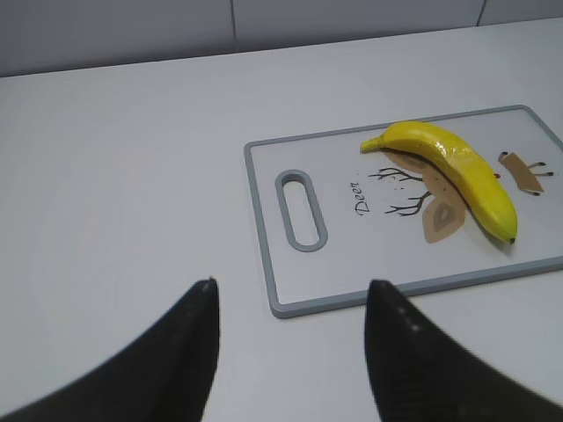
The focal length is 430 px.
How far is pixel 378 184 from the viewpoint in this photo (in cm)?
46.5

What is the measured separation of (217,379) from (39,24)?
1.887ft

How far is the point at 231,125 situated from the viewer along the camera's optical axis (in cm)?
55.3

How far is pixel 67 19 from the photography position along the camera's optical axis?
2.070 feet

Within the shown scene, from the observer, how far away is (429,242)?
413 millimetres

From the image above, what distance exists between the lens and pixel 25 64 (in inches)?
26.42

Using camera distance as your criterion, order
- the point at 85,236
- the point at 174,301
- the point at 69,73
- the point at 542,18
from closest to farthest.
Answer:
the point at 174,301, the point at 85,236, the point at 69,73, the point at 542,18

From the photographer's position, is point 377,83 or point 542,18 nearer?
point 377,83

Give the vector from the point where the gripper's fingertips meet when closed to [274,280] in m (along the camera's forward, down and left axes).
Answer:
(0.272, 0.043, 0.011)

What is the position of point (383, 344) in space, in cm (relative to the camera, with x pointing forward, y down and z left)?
(10.2, 3.4, -2.3)

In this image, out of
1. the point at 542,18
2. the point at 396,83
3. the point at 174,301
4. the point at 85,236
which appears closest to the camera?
the point at 174,301

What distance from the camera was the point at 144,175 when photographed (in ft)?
1.64

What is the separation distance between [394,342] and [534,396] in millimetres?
30

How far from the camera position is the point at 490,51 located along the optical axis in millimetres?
639

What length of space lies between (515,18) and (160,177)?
24.22 inches

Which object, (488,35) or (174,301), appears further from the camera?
(488,35)

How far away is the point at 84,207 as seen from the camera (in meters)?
0.47

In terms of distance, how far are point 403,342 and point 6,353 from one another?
0.39 meters

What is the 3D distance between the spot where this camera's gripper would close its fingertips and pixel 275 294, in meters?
0.27

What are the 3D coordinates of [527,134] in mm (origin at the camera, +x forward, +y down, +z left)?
(509, -75, -285)

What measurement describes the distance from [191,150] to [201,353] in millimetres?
445

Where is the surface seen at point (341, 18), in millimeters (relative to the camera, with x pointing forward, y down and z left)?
(686, -285, -91)

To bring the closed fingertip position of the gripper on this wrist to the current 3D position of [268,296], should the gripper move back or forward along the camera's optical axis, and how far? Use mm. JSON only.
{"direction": "forward", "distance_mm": 262}

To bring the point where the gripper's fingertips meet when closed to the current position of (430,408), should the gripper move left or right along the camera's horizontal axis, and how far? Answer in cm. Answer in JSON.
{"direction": "right", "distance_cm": 2.3}

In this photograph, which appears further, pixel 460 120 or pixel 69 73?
pixel 69 73

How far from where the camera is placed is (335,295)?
380 millimetres

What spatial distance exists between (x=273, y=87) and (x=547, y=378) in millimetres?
456
